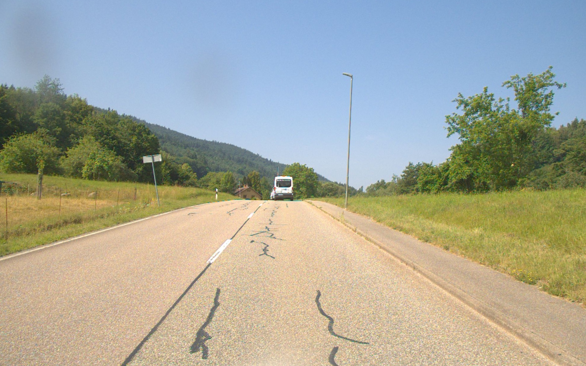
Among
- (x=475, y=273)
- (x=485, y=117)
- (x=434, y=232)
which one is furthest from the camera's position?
(x=485, y=117)

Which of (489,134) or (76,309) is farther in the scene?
(489,134)

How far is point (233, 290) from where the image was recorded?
23.8 ft

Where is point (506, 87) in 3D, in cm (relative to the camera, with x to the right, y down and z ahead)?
(1126, -481, 2685)

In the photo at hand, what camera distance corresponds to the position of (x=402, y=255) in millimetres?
10469

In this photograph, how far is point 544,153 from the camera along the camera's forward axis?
27.1 m

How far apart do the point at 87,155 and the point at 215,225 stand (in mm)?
51848

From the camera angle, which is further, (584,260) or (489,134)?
(489,134)

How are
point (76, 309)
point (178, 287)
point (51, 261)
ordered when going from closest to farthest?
point (76, 309) → point (178, 287) → point (51, 261)

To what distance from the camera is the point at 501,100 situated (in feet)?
90.7

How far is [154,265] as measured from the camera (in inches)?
364

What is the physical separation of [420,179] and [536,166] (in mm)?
27871

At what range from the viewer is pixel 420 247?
39.1 feet

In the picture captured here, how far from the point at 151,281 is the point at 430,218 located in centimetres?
1139

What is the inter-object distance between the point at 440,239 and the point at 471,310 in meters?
6.46

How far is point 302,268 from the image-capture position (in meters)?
9.10

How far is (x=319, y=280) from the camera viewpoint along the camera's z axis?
801cm

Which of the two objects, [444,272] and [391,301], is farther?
[444,272]

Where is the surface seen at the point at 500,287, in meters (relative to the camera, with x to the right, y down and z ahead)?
(3.02, 1.44, 7.42)

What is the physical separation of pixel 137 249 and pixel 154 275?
10.5 ft

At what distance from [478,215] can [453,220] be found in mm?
813

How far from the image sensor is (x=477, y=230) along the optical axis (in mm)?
12259

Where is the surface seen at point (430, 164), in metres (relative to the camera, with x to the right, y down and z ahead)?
(15.06, -1.97, 55.78)
